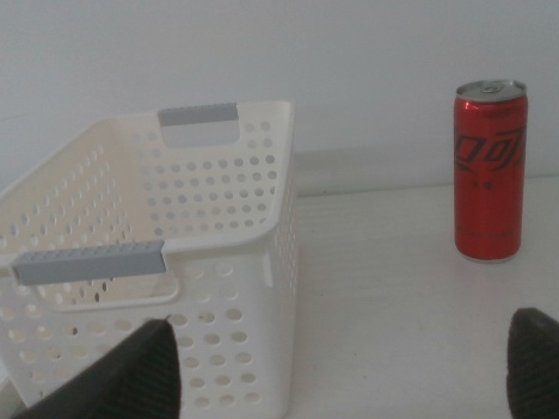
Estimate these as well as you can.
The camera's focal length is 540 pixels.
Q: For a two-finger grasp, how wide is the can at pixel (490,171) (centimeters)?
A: 5.1 cm
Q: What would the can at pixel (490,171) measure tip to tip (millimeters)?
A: 148 mm
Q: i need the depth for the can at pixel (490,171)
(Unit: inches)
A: 16.1 in
